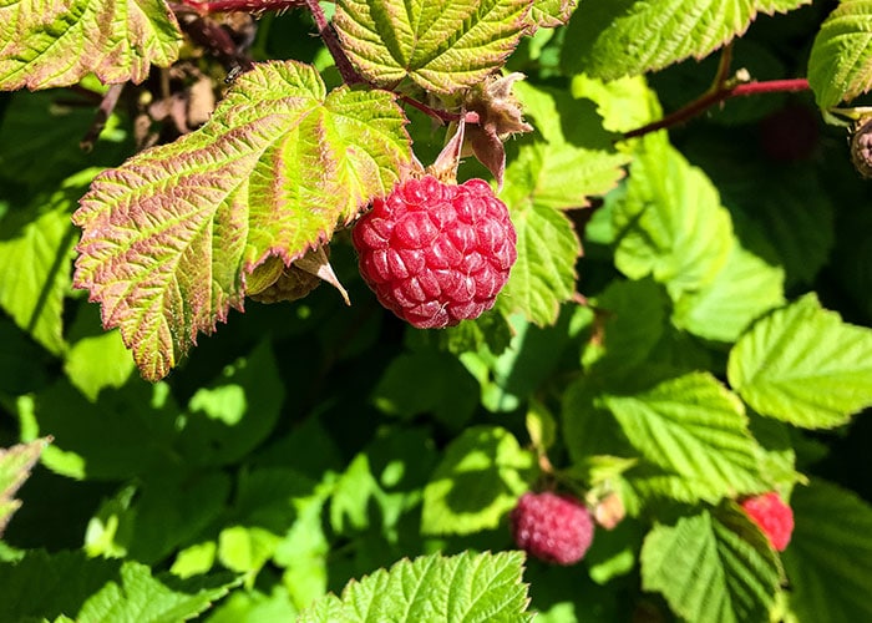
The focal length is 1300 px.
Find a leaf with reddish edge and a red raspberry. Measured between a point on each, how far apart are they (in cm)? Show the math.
Leaf with reddish edge: pixel (231, 203), depth ≈ 15.3 cm
Red raspberry: pixel (436, 251), depth ≈ 15.6 cm
Difference across the image ≈ 2.5 cm
Depth difference = 15.6 − 15.3 = 0.3 cm
Total distance = √(difference across the image² + depth difference²) = √(2.5² + 0.3²) = 2.5 cm
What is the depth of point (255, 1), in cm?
16.4
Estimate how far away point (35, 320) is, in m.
0.214
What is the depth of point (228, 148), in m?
0.156
